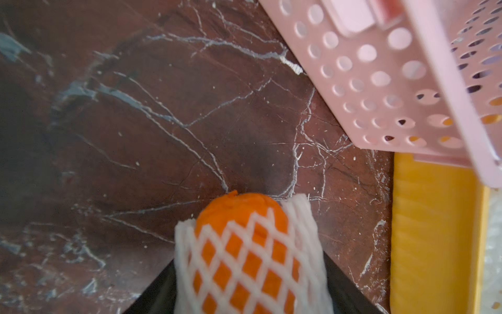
end-effector offset to the pink basket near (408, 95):
Right by 7.8 centimeters, up by 7.4 centimeters and forward by 2.7 centimeters
end effector approach distance the yellow tray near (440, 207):
4.2 centimeters
the yellow tray left-right offset from the gripper axis:
Right by 14.7 centimeters
